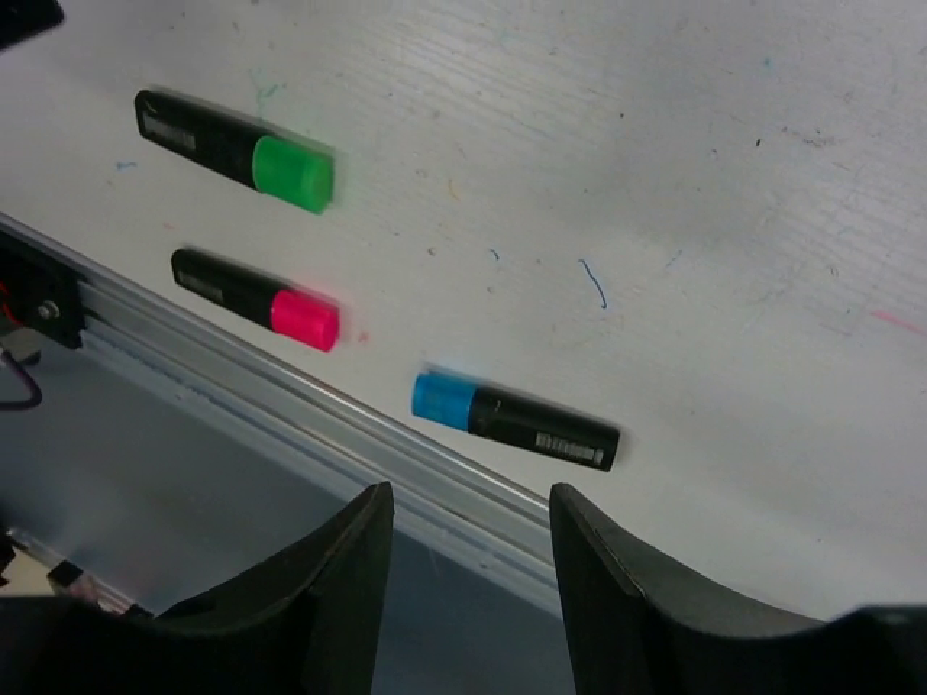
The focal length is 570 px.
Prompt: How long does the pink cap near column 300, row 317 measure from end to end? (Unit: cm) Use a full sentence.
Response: The longest side of the pink cap near column 300, row 317 is approximately 3.8 cm.

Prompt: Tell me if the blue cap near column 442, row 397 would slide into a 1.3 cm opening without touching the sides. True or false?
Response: False

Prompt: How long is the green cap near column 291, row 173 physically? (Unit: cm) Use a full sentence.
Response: Tip to tip, the green cap near column 291, row 173 measures about 3.6 cm.

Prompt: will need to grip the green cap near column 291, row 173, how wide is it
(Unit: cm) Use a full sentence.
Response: The green cap near column 291, row 173 measures 2.4 cm across.

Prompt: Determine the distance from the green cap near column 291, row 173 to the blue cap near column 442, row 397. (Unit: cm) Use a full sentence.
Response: A string stretched from the green cap near column 291, row 173 to the blue cap near column 442, row 397 would measure 12.7 cm.

